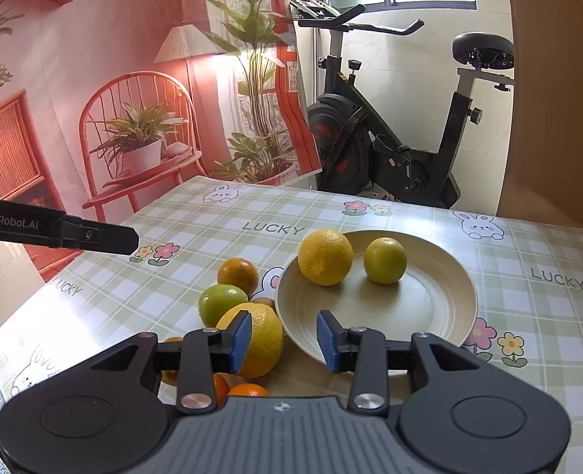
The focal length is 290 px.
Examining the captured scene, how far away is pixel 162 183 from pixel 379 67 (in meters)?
1.076

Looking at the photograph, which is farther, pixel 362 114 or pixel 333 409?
pixel 362 114

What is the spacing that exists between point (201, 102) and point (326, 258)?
34.00 inches

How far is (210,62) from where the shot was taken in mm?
850

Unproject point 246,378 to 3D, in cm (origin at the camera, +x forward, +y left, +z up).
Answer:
(21.8, 3.6, -11.5)

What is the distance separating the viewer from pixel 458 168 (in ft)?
3.532

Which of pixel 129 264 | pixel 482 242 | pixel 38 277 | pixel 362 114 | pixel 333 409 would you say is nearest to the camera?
pixel 333 409

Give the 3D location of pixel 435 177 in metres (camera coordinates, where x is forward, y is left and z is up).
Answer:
(0.921, -0.499, 0.209)

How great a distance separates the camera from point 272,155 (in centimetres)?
114.9

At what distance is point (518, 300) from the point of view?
0.783 feet

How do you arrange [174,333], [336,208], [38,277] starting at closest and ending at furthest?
1. [174,333]
2. [336,208]
3. [38,277]

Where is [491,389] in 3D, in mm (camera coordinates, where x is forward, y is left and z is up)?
(51, -48, -35)

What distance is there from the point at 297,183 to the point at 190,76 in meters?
0.655

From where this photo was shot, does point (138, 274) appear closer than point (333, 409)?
No

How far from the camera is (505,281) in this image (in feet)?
0.870

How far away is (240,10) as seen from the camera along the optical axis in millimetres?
817

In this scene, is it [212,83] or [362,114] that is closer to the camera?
[212,83]

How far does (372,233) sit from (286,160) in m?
0.911

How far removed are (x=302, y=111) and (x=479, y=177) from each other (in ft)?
2.620

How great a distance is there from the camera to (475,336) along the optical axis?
0.717 feet

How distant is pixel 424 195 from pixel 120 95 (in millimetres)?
1066

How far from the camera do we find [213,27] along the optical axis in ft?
2.588

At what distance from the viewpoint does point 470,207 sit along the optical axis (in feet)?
3.630
